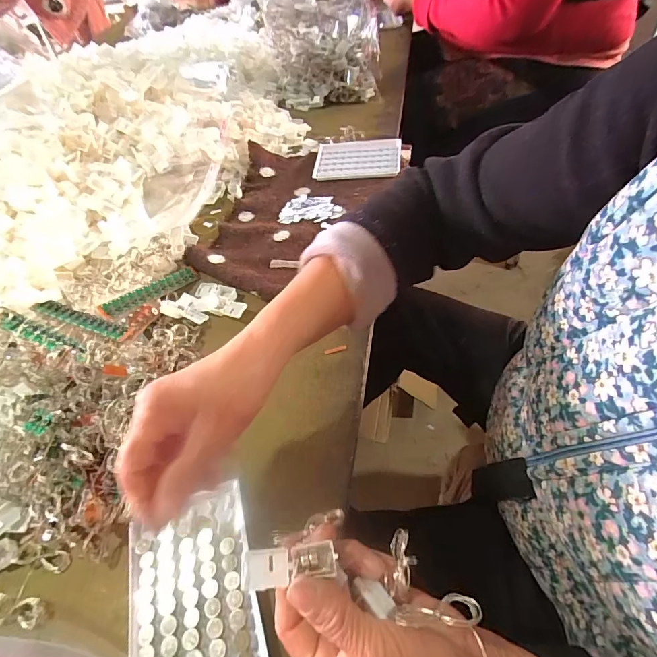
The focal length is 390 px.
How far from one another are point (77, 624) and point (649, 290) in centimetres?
43.1

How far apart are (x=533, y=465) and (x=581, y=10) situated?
1.023 metres

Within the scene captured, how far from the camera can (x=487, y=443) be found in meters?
0.417

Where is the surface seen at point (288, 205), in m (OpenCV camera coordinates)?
(-0.059, -0.178, 0.555)

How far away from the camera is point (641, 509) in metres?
0.213

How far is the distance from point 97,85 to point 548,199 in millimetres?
686

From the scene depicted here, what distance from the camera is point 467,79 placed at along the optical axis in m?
0.897

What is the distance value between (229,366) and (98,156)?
541 millimetres

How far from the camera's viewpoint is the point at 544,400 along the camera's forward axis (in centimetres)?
28.3

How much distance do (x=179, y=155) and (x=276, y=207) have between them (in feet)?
0.615

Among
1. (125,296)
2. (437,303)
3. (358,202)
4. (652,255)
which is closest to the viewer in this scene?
(652,255)

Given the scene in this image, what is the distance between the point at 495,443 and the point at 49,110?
765 millimetres

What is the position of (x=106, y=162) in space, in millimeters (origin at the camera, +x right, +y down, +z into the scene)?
(-353, -264, 591)

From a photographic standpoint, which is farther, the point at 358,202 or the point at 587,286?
the point at 358,202

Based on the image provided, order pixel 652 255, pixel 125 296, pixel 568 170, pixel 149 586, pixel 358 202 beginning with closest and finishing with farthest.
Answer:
pixel 652 255 → pixel 568 170 → pixel 149 586 → pixel 125 296 → pixel 358 202

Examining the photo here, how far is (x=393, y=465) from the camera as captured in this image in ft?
3.393

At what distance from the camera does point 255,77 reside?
0.831 meters

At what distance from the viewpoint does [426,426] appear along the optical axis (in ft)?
3.544

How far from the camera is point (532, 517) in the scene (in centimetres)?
35.0

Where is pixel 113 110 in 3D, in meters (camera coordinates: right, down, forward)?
(-0.349, -0.353, 0.603)

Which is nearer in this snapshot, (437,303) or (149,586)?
(149,586)

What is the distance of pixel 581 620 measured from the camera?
0.324 m

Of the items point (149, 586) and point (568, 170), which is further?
point (149, 586)
